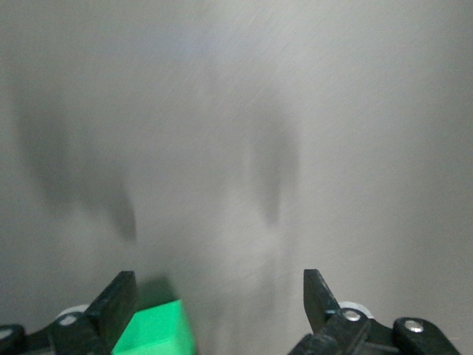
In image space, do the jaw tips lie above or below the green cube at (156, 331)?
Above.
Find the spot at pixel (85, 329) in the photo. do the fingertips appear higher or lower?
Higher.
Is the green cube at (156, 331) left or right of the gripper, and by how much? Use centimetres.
3.7cm left.
